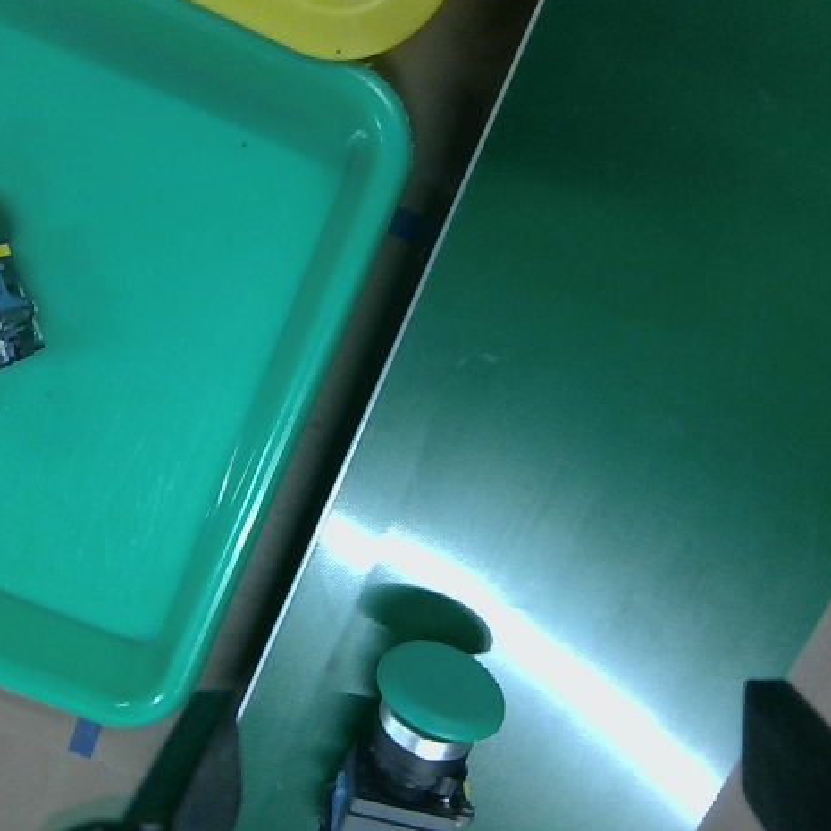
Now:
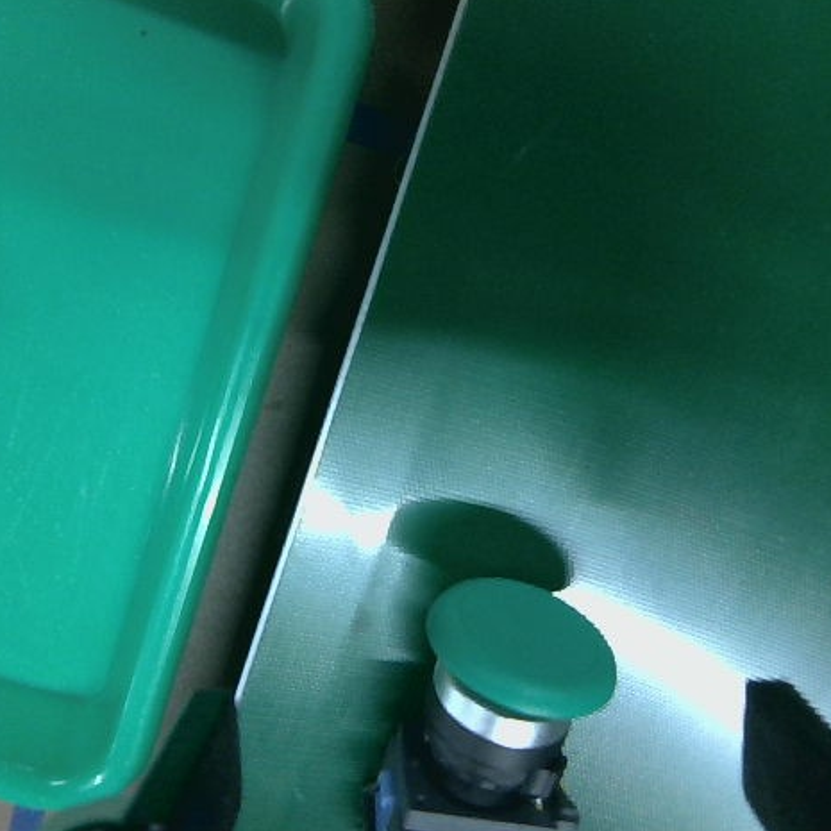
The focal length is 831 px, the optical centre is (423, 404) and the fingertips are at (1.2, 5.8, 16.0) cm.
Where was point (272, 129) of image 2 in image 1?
[332, 226]
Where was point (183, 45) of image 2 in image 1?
[270, 157]
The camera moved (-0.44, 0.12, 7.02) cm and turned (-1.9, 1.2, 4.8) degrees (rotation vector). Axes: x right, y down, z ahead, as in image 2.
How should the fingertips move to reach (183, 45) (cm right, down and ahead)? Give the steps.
Match in image 1: (270, 157)
Lens distortion: small
Corrected for the turn = (270, 157) rotated by (1.9, -1.2, -4.8) degrees = (229, 140)
Shift in y = 140 - 45 = 95 px
Pixels from centre = 140 - 404 = -264 px
Depth = (focal length · move down - pixels from centre · move ahead) / shift = (831 · 0.12 - (-264) · 7.02) / 95 = (99.72 - (-1853.28)) / 95 = 1953 / 95 = 20.6 cm
Right of the camera = (x - centre x) · depth / focal length = (183 - 423) · 20.6 / 831 = -5.9 cm
Down from the camera = (y - centre y) · depth / focal length = (45 - 404) · 20.6 / 831 = -8.9 cm
Offset = (right, down, depth) - fingertips = (-5.9, -8.9, 20.6) - (1.2, 5.8, 16.0) = (-7.1, -14.7, 4.6) cm
If I closed now, would that point be between the fingertips? no
